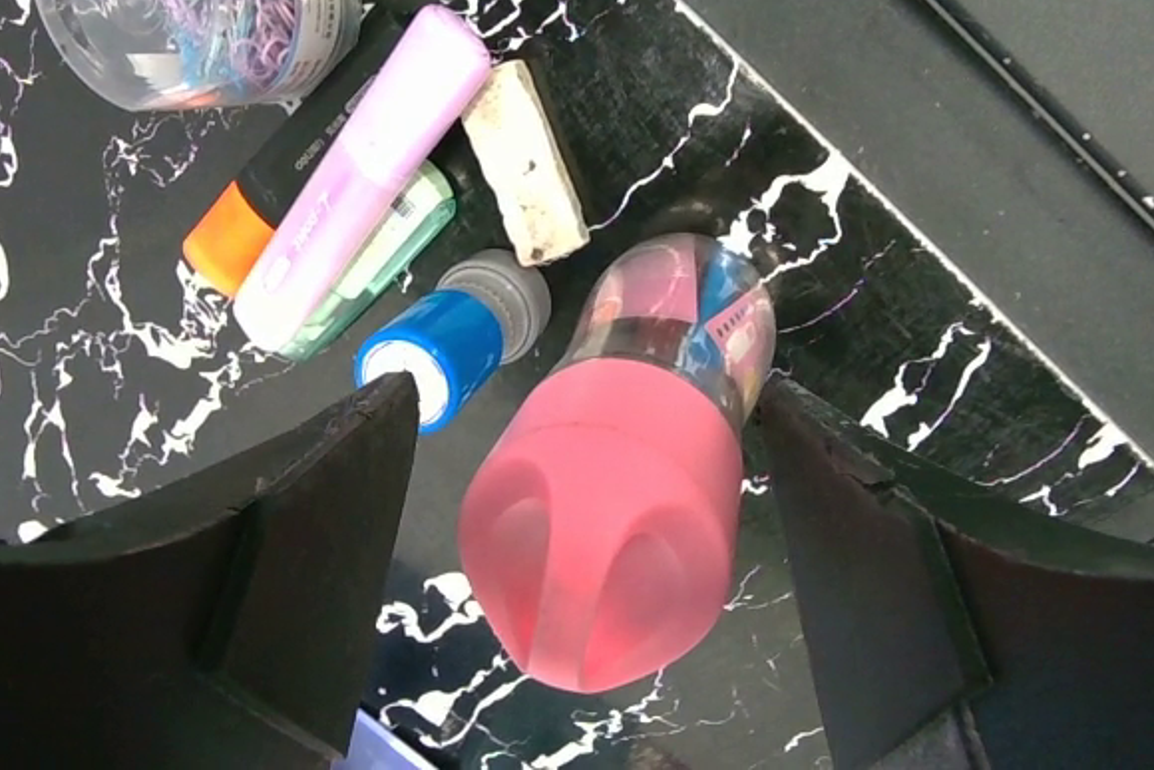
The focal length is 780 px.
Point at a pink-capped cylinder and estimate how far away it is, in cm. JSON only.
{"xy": [434, 72], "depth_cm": 19.5}
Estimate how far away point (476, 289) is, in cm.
21.1
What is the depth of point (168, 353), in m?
0.282
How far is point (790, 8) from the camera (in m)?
0.197
